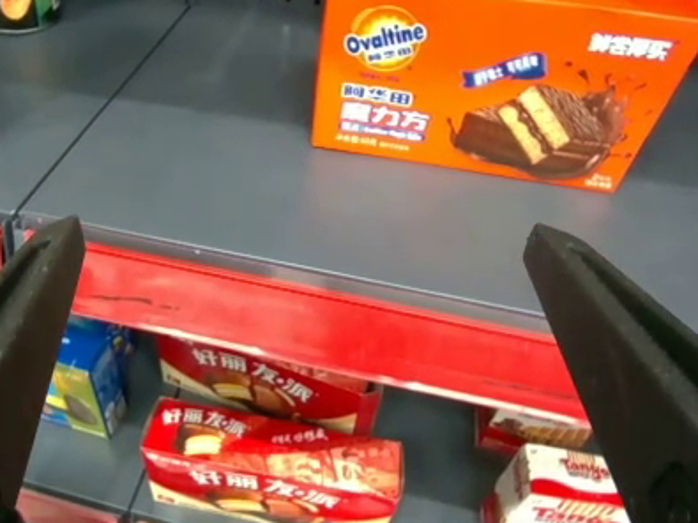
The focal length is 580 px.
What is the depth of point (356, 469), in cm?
51.4
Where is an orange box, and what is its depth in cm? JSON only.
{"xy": [500, 71], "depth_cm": 29.4}
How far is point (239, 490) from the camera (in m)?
0.539
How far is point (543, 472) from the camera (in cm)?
49.1
